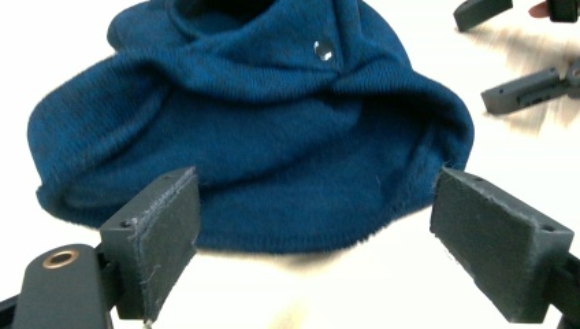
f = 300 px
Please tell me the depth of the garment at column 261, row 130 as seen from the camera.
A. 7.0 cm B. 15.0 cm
B.
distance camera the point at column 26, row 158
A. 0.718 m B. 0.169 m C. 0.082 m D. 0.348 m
B.
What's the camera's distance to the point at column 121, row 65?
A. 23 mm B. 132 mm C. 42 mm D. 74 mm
B.
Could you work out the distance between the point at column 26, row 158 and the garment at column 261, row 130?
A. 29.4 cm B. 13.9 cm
B.
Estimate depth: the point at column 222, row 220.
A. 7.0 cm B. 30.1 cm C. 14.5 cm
C.
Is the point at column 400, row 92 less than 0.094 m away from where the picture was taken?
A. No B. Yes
A.
